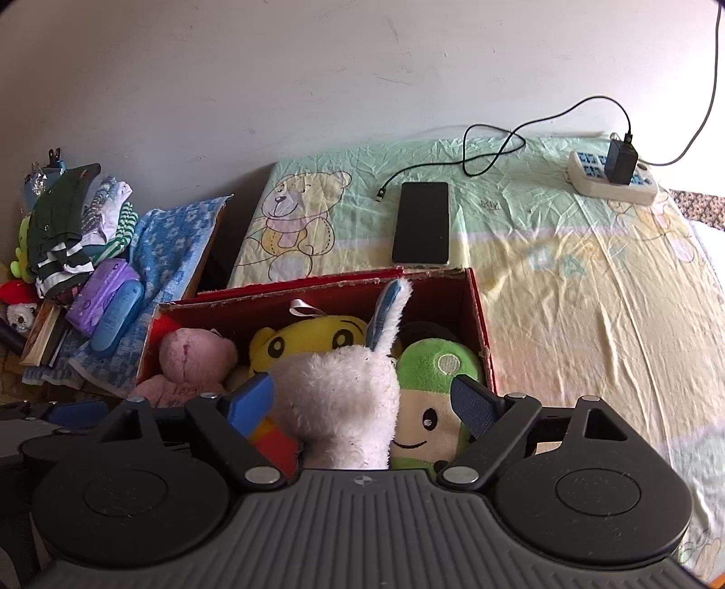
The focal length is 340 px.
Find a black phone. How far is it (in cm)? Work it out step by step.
Position in the image: (422, 222)
Edge pixels: (395, 224), (449, 225)
Size in the image = sqrt((449 - 395)^2 + (225 - 224)^2) = 54 px
Physical size: about 7.3 cm
Depth = focal length * physical size / size in the image = 340 * 7.3 / 54 = 46.0 cm
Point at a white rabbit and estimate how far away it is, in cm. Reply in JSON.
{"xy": [340, 398], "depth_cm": 16.3}
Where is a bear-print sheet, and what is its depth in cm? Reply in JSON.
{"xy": [589, 294], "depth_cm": 34.9}
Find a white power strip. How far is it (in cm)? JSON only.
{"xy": [596, 185], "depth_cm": 41.5}
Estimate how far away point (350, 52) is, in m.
0.449
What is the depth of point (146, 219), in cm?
63.8
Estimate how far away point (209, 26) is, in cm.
38.5
